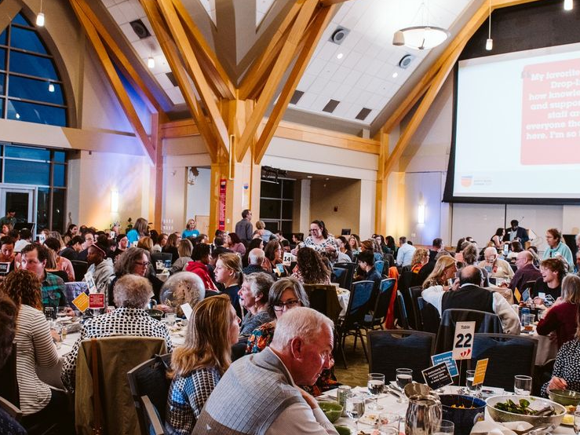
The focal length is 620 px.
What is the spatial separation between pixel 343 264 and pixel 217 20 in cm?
564

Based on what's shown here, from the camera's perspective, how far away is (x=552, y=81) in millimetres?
14409

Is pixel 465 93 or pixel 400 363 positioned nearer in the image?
pixel 400 363

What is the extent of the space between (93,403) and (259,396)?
1.49m

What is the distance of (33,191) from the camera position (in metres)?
14.2

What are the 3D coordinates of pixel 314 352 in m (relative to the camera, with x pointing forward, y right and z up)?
(2.10, 0.08, -0.46)

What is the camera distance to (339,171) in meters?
16.5

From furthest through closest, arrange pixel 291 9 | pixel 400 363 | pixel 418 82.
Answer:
pixel 418 82 > pixel 291 9 > pixel 400 363

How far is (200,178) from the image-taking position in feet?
50.3

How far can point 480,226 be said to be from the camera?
16.2 m

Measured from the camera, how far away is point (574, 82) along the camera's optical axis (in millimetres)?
14079

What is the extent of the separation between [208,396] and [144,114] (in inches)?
568

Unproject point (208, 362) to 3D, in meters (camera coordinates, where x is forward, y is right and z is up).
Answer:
(2.42, -0.32, -0.56)

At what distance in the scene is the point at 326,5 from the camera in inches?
458

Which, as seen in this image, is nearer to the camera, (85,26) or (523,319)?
(523,319)

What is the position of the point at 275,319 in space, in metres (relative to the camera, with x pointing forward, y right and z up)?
(3.63, -0.09, -0.60)

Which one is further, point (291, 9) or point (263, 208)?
point (263, 208)

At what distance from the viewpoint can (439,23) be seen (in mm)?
14515

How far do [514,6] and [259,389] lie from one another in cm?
1545

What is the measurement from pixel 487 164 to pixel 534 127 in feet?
4.81

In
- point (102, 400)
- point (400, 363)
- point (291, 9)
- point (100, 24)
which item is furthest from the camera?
point (100, 24)

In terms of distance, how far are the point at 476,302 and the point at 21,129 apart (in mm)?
11403

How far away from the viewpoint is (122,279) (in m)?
3.50
